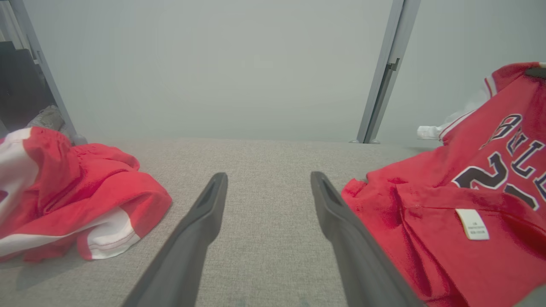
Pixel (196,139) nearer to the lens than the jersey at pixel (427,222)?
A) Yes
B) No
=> B
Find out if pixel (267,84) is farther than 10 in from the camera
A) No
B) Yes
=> B
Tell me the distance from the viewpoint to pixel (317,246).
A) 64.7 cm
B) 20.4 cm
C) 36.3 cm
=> B
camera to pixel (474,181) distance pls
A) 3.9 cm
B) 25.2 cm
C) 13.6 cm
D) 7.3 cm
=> B
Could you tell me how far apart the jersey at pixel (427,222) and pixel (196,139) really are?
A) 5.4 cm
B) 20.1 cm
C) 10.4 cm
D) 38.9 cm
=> D
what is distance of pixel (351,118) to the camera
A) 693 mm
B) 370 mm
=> A
